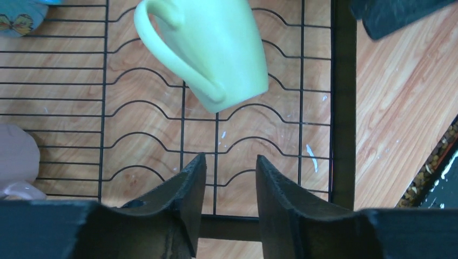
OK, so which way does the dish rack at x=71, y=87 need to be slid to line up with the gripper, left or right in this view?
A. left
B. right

B

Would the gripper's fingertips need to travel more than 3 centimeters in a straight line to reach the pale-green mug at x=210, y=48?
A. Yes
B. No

A

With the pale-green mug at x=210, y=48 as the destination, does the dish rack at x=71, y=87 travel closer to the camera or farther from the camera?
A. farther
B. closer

B

